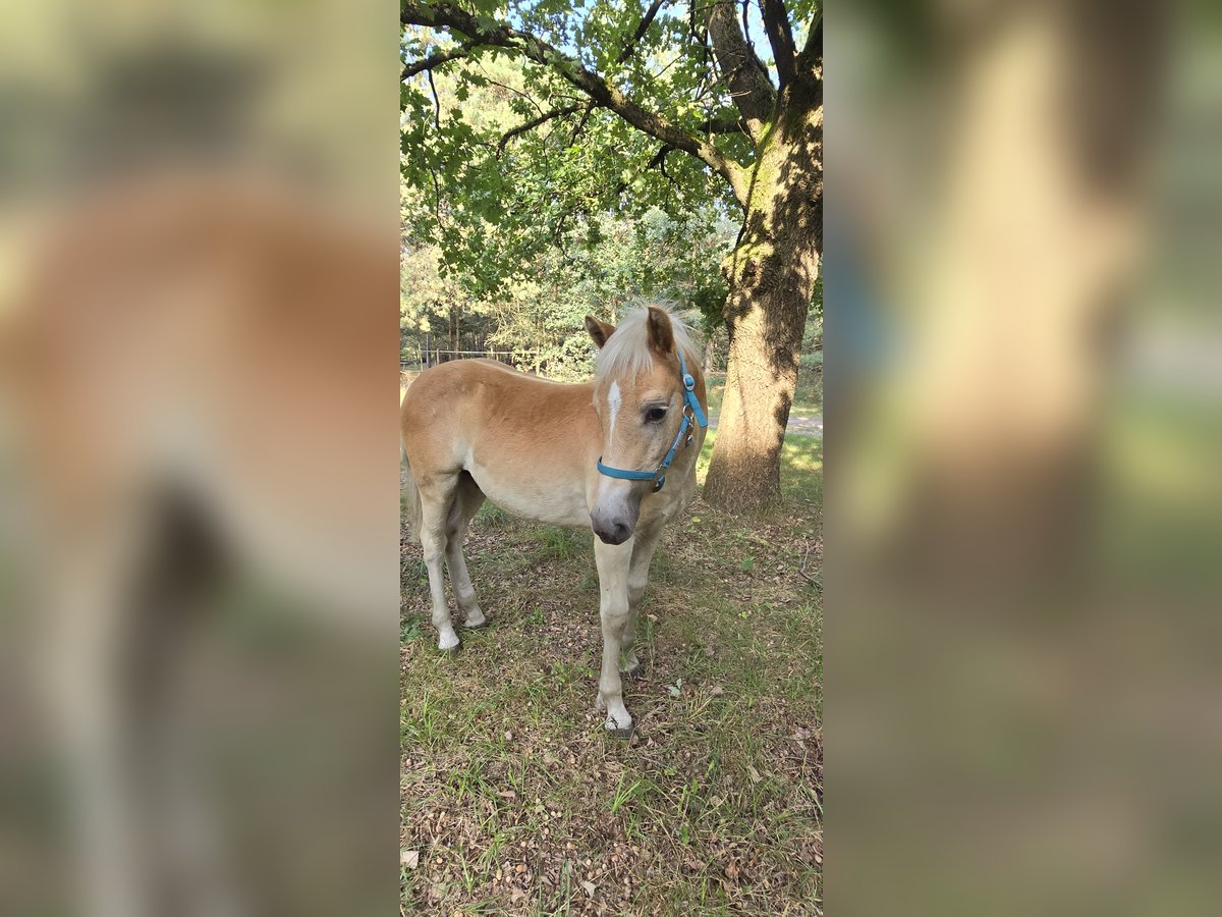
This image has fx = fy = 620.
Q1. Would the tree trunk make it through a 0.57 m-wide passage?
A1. yes

